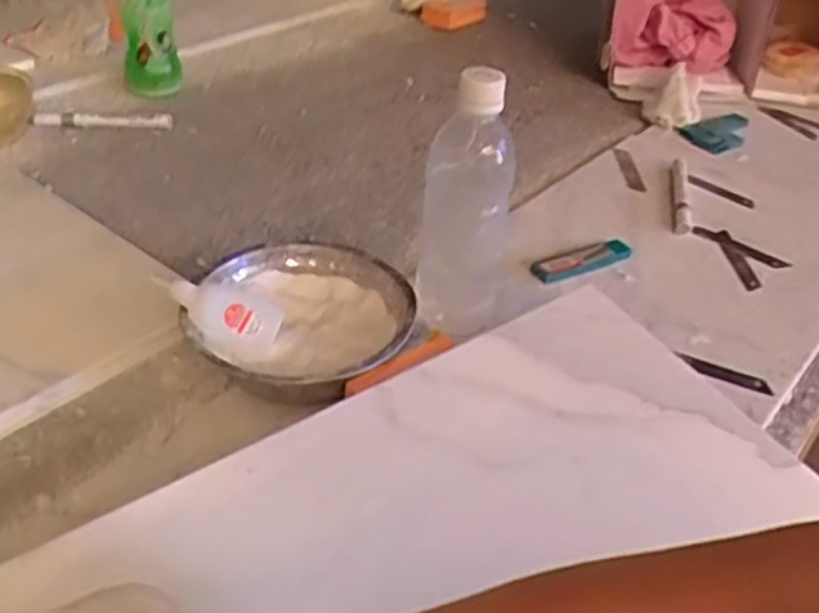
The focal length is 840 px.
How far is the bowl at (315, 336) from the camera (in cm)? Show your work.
Edge pixels: (180, 312), (417, 312)
Real size ≈ 17.6 cm
Size in pixels = 417 − 180 = 237 px
Distance = focal length × real size ÷ size in pixels = 840 × 17.6 ÷ 237 = 62.4 cm
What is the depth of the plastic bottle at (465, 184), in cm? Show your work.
Edge pixels: (488, 65), (446, 334)
Real size ≈ 20.3 cm
Size in pixels = √((488 − 446)² + (334 − 65)²) = 272 px
Distance = focal length × real size ÷ size in pixels = 840 × 20.3 ÷ 272 = 62.7 cm
